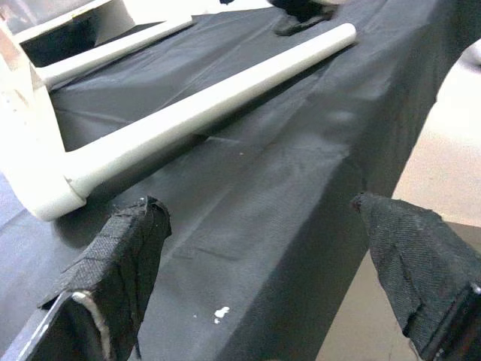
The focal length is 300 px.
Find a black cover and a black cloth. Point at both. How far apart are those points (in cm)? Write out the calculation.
Black cover: pixel (426, 267), depth ≈ 6.9 cm
Black cloth: pixel (267, 242), depth ≈ 21.3 cm
Difference across the image ≈ 3.5 cm
Depth difference = 21.3 - 6.9 = 14.4 cm
Distance = √(difference across the image² + depth difference²) = √(3.5² + 14.4²) = 14.8 cm
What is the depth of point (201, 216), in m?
0.25
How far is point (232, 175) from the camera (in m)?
0.28
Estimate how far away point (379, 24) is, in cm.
44.5
